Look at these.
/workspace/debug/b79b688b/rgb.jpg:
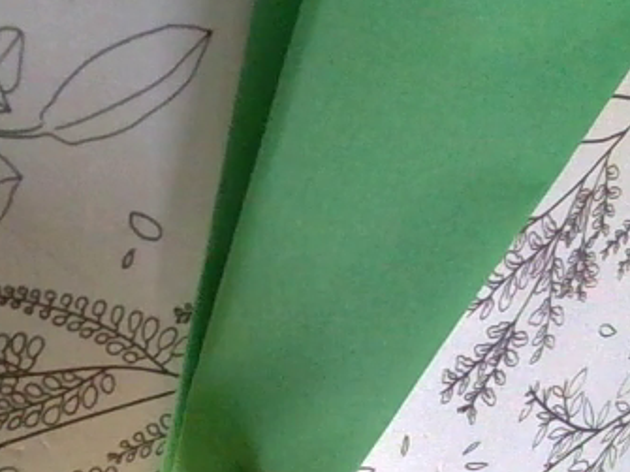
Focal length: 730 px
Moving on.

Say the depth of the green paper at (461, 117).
Approx. 3.5 in
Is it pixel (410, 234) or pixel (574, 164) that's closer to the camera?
Pixel (410, 234)
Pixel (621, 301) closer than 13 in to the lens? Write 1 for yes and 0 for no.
1
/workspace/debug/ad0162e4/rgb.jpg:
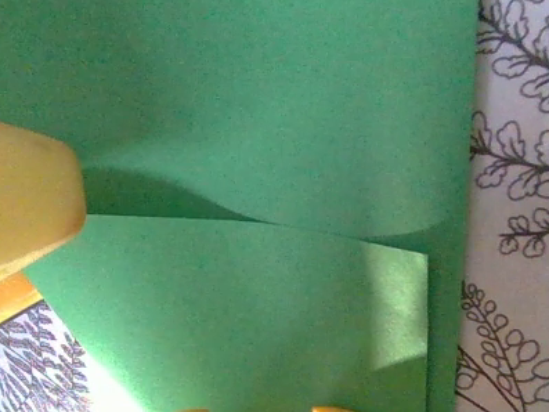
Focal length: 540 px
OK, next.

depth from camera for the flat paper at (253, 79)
Approx. 3.4 in
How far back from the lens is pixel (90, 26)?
Approx. 4.2 in
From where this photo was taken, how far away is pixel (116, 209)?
Approx. 4.2 in
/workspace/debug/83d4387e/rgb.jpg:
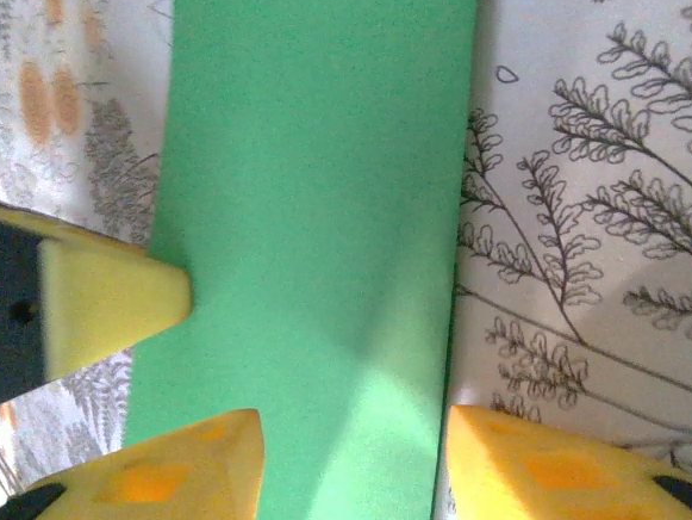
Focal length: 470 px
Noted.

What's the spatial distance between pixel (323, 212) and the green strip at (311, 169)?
Approx. 0.4 in
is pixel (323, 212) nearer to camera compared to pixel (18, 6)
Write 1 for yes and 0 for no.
1
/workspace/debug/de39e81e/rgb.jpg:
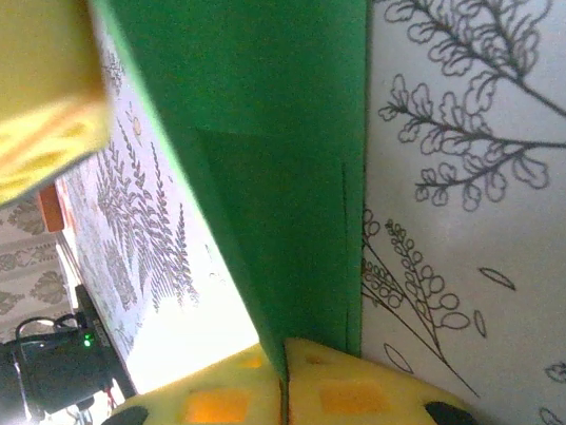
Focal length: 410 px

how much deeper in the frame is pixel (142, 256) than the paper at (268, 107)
Approx. 5.4 in
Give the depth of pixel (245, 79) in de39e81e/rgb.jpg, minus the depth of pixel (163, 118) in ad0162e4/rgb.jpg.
-1.1 in
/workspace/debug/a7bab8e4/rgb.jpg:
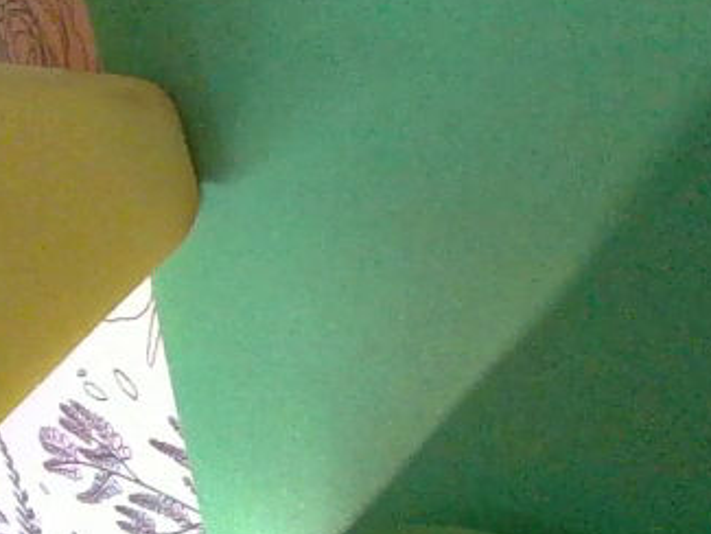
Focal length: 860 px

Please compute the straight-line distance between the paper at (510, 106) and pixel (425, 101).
Approx. 0.3 in
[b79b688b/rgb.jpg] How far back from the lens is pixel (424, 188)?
Approx. 3.5 in
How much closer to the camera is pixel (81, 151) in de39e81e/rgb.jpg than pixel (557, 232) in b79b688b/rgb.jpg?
1.9 in
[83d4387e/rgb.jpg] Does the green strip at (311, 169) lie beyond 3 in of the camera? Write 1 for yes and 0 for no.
1
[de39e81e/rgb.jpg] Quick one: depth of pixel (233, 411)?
Approx. 2.8 in
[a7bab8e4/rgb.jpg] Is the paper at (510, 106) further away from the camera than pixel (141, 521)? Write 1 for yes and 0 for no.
0
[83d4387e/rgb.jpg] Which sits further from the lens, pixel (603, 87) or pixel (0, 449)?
Pixel (0, 449)
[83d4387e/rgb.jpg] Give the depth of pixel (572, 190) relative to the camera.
Approx. 2.9 in
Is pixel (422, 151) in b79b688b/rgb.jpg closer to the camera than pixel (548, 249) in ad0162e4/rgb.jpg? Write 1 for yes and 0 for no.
0
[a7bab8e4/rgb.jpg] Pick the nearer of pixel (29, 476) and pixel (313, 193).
Pixel (313, 193)
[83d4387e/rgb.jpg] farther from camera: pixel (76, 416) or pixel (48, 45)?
Pixel (76, 416)
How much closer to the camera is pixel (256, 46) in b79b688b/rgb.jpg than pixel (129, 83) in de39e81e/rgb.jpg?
3.0 in
